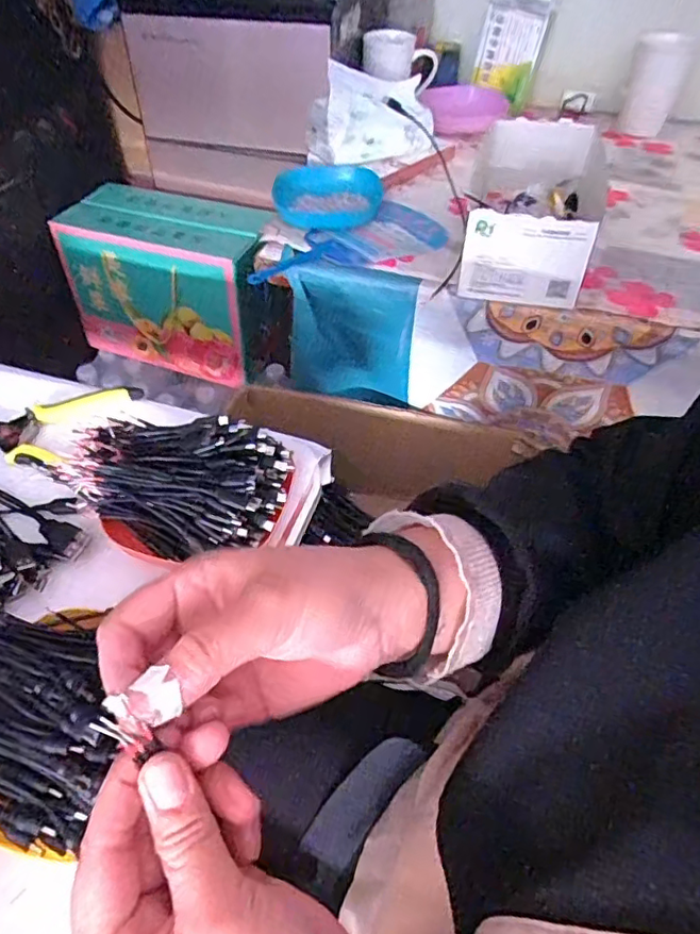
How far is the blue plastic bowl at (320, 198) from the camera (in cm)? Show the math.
Edges: (271, 196), (383, 196)
Actual span: about 14.7 cm
Span in the image = 383 - 271 = 112 px
Focal length: about 610 px
Depth = focal length * actual span / span in the image = 610 * 14.7 / 112 = 80.1 cm
